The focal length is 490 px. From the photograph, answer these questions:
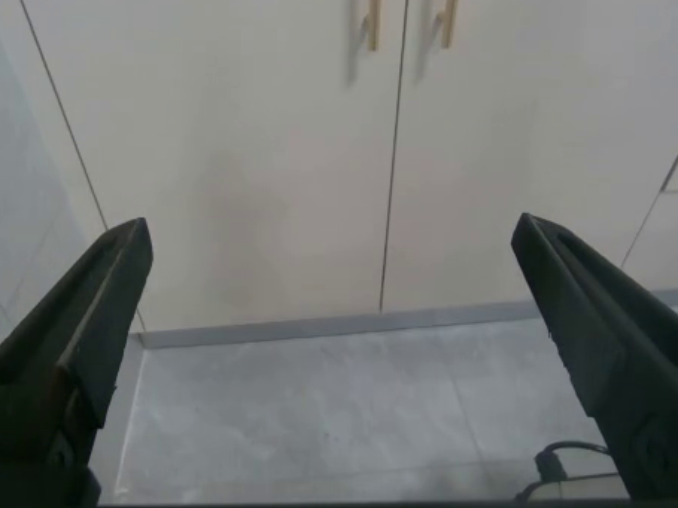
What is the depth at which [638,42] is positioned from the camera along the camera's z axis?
60.0 cm

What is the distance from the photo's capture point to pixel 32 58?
49.5cm

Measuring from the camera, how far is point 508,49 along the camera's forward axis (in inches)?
22.79

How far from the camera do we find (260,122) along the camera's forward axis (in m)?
0.586

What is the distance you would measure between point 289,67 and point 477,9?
21.4 cm

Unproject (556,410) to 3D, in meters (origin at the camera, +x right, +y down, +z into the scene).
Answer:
(0.367, 0.266, 0.854)

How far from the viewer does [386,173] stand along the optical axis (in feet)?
2.172

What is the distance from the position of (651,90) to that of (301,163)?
45.4 centimetres

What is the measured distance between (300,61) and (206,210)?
23.8 centimetres

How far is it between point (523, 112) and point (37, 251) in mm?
626

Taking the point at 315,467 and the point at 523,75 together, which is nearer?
the point at 523,75

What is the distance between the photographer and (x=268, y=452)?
77.7 centimetres

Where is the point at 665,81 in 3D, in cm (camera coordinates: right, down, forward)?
(40.8, -21.7, 64.1)

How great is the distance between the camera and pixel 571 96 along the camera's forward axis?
0.632 m

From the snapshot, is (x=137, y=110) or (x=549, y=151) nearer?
(x=137, y=110)

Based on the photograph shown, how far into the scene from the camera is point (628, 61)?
2.014 ft
